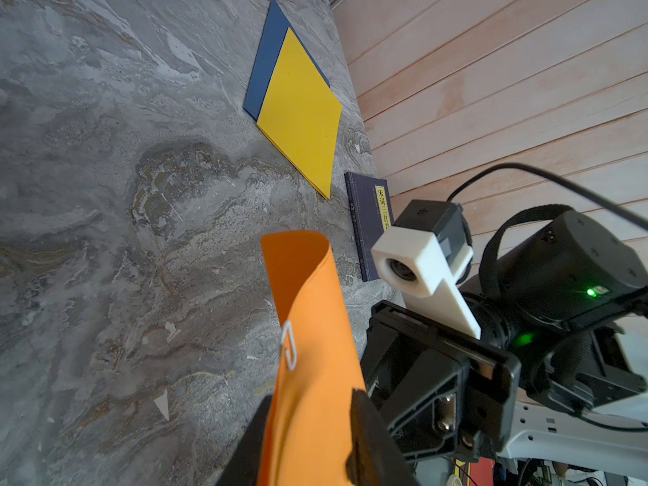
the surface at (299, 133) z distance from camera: 15 in.
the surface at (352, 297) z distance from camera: 17 in.
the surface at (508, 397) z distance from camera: 6 in.
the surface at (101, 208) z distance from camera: 7 in.
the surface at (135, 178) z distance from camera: 8 in.
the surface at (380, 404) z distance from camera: 7 in.
